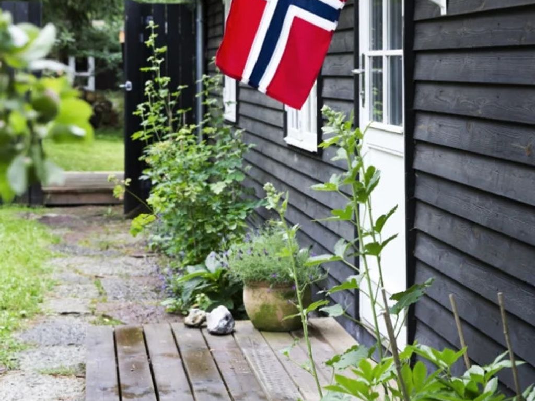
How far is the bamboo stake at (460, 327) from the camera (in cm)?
306.6
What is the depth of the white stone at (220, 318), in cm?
526.2
